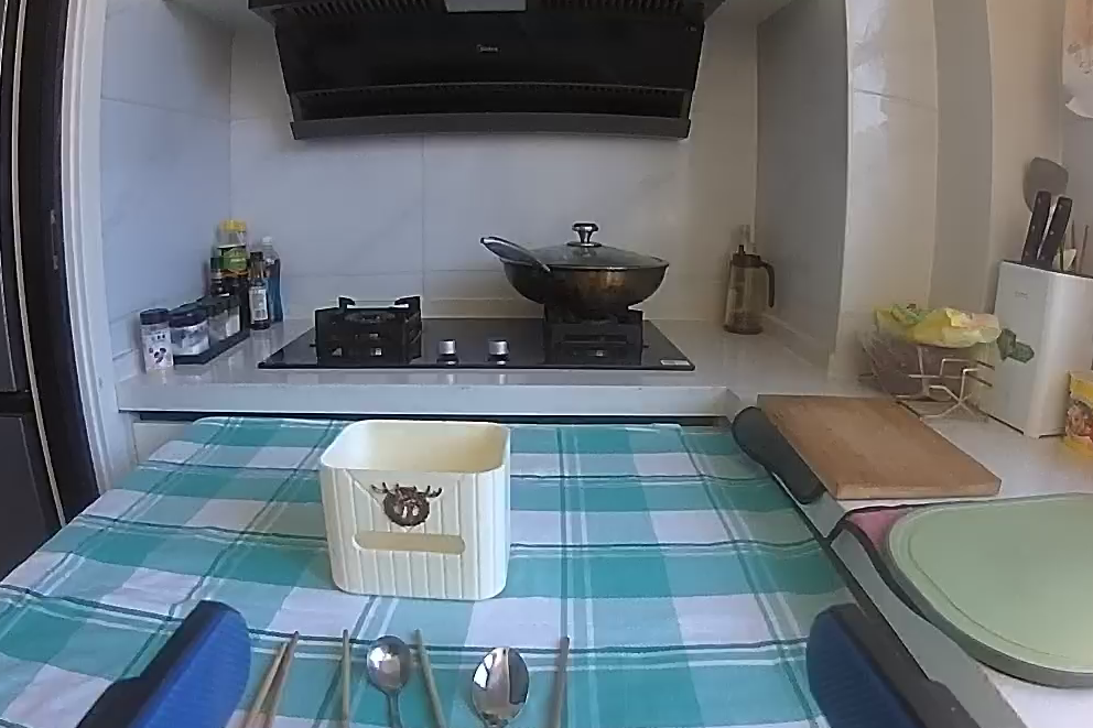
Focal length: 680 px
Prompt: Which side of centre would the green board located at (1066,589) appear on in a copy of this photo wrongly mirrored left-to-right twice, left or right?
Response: right

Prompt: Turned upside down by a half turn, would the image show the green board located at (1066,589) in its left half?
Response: yes

